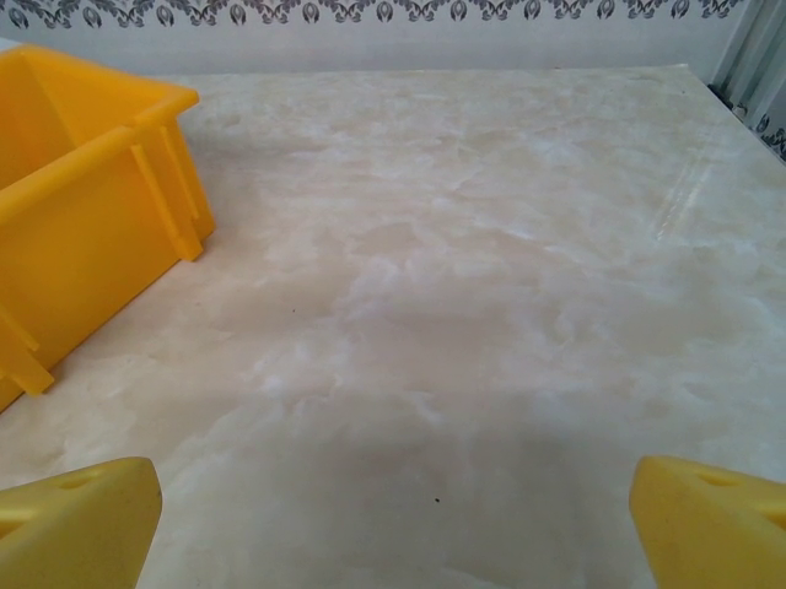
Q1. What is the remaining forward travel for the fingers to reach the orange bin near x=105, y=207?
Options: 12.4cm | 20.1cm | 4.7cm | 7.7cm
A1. 12.4cm

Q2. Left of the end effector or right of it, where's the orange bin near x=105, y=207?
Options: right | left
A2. left

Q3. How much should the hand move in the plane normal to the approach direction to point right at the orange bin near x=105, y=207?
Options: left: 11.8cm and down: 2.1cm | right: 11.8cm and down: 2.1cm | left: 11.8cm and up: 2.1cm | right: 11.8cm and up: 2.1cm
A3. left: 11.8cm and up: 2.1cm

